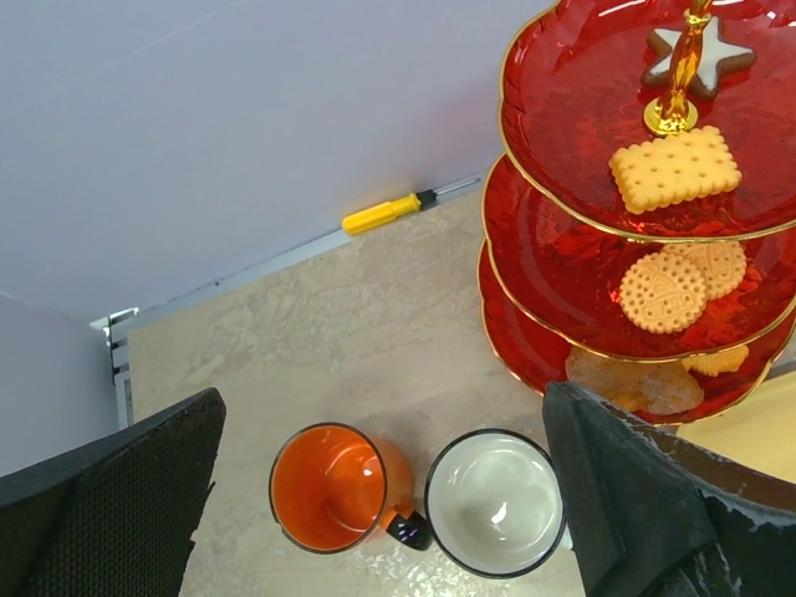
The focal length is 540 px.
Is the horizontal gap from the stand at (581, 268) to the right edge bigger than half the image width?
No.
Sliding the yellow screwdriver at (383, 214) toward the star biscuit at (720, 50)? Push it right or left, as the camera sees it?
Right.
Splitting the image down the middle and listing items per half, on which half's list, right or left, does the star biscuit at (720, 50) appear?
Right.
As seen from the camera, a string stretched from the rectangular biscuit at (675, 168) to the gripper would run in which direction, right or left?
Left.
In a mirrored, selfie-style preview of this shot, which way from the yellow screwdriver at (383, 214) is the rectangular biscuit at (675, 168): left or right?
Left.
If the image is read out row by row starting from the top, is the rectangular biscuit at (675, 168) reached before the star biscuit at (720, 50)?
No.
